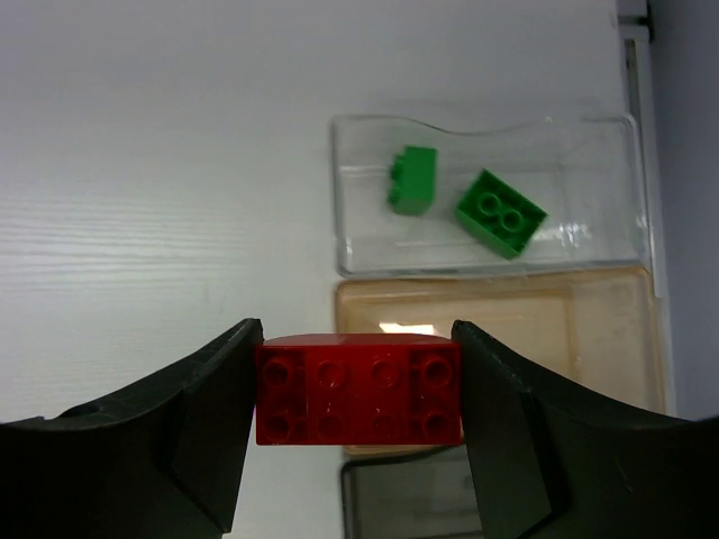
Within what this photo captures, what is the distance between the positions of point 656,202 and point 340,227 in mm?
231

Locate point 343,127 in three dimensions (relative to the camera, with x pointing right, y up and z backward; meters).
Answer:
(-0.008, 0.090, -0.283)

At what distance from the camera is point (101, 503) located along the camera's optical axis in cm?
6.0

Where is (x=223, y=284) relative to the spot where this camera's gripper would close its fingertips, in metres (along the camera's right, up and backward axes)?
(-0.080, 0.011, -0.118)

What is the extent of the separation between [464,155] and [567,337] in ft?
0.44

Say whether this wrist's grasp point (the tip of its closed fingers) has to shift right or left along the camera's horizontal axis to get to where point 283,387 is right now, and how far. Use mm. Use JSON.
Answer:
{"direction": "left", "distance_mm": 20}

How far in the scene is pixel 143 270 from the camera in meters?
0.26

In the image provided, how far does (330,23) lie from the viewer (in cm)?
28.9

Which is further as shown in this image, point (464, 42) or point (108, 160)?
point (464, 42)

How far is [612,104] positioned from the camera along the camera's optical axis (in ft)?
0.98

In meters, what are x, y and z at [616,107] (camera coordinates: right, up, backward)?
(0.179, 0.110, -0.300)

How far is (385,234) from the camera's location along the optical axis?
0.28m

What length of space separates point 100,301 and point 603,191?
0.33 m

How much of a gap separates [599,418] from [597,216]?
0.26 metres

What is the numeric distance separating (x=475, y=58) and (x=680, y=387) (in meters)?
0.27

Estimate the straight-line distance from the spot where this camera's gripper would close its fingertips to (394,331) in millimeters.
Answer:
126

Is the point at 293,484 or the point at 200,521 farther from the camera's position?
the point at 293,484

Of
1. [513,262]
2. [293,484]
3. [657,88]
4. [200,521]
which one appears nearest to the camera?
[200,521]

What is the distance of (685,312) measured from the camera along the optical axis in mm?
310

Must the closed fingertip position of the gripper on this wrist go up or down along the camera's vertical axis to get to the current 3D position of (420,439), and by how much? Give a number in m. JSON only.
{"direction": "down", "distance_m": 0.027}

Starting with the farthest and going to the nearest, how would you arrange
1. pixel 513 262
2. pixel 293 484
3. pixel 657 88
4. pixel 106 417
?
1. pixel 657 88
2. pixel 513 262
3. pixel 293 484
4. pixel 106 417

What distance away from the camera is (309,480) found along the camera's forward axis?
259mm

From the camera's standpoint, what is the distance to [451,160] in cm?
28.6

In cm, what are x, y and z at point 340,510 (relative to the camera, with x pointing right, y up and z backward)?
(-0.8, -14.3, -25.9)

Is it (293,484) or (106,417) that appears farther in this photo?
(293,484)

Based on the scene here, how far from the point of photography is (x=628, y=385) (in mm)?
280

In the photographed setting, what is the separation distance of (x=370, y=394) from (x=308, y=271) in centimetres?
15.6
